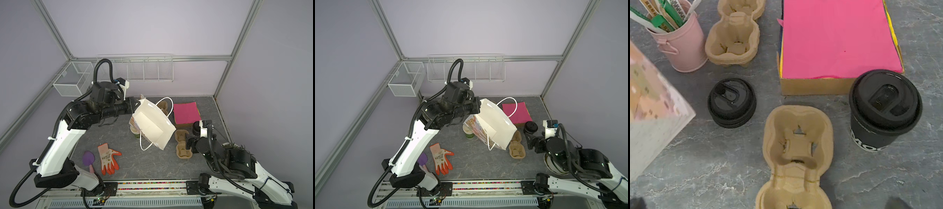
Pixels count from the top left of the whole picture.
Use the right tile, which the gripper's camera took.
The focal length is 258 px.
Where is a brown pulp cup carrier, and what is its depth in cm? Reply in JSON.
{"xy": [794, 195], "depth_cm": 36.9}
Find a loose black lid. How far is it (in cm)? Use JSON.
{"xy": [731, 101], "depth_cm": 47.0}
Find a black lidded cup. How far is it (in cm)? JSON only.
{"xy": [883, 107], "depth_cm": 33.1}
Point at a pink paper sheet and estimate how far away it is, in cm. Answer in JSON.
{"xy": [838, 34], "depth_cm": 49.7}
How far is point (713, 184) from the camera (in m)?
0.425
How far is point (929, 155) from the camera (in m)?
0.402
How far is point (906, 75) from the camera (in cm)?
48.4
